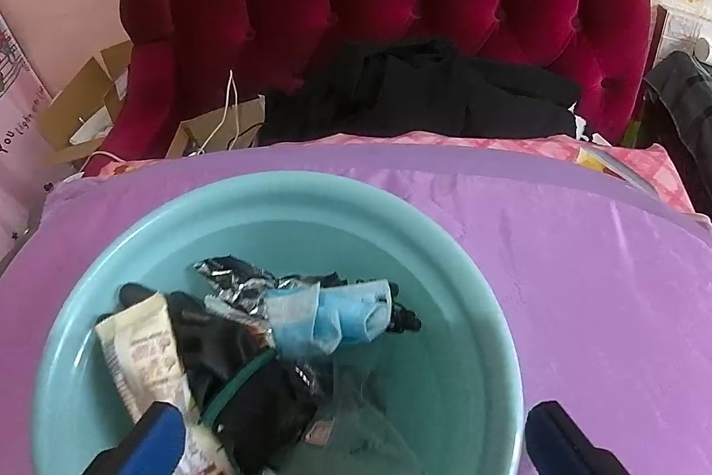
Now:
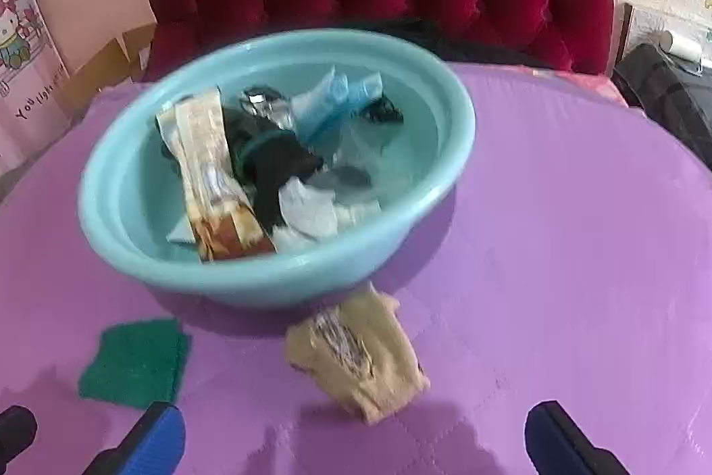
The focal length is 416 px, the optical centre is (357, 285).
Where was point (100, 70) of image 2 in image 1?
[83, 91]
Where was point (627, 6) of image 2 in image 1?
[661, 9]
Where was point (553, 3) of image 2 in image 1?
[583, 12]
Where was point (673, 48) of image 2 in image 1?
[710, 58]
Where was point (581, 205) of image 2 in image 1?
[629, 417]
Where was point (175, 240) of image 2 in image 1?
hidden
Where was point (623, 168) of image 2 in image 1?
[685, 342]
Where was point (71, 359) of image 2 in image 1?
out of view
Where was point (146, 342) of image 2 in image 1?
out of view
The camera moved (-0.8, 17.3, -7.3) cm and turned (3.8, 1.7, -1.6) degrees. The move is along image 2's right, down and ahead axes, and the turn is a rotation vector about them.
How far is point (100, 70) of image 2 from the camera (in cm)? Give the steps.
In image 1: (83, 91)
Lens distortion: too large to triangulate
Depth by eye ≈ 102.0 cm
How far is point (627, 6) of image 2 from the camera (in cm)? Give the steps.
In image 1: (661, 9)
Lens distortion: too large to triangulate
Depth by eye ≈ 81.4 cm
